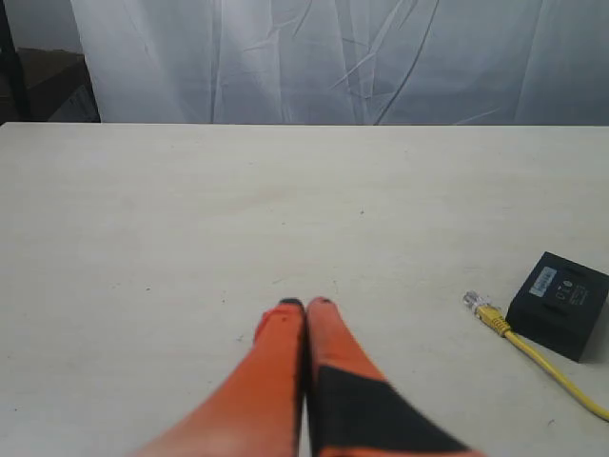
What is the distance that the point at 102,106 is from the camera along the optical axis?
0.788 metres

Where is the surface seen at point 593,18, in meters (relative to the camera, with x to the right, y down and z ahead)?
(0.453, -0.295, 0.737)

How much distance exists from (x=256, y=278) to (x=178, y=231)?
106 millimetres

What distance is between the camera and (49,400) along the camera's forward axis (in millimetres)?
308

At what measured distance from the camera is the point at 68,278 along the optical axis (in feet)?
1.327

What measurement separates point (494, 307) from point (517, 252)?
9.1 centimetres

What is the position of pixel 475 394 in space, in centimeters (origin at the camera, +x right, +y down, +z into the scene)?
(11.5, 12.4, 31.4)

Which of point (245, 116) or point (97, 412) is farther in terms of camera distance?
point (245, 116)

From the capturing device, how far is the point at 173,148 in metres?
0.619

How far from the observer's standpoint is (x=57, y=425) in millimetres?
294

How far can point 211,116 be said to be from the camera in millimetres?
813

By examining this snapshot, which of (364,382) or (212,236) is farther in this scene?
(212,236)

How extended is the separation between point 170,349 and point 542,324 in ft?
0.878

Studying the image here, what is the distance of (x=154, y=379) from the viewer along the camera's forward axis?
0.322 meters

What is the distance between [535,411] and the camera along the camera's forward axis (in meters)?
0.304

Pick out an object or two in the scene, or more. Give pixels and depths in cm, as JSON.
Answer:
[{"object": "box", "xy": [559, 305], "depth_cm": 34.3}]

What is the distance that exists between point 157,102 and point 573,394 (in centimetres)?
70.3

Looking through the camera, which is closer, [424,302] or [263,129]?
[424,302]
